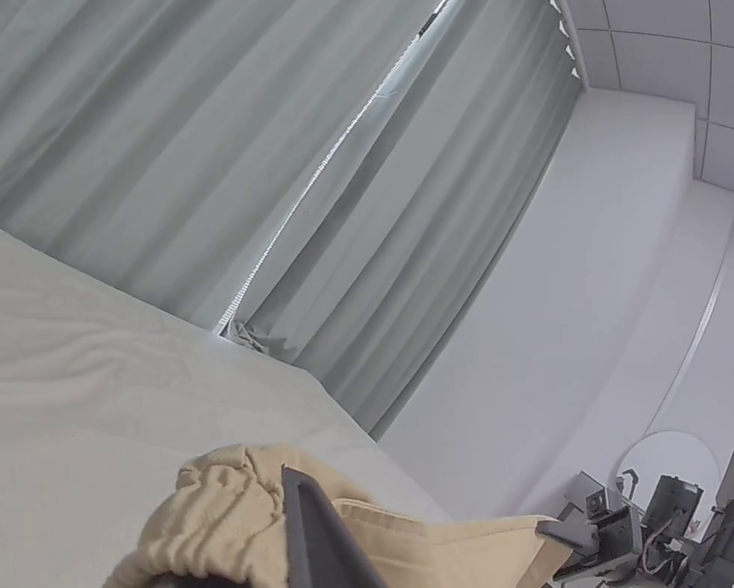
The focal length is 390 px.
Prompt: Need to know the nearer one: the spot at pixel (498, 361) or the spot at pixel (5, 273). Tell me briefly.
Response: That's the spot at pixel (5, 273).

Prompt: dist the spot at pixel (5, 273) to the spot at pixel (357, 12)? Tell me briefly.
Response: ~53.0 inches

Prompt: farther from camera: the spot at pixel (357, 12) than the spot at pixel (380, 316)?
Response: no

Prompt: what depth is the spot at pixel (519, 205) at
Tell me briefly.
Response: About 92.4 inches from the camera.

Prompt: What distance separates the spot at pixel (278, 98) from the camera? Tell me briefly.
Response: About 44.2 inches.

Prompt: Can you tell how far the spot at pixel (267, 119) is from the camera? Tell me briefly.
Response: Maybe 44.5 inches.

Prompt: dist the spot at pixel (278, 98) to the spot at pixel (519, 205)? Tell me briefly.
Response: The distance is about 67.8 inches.

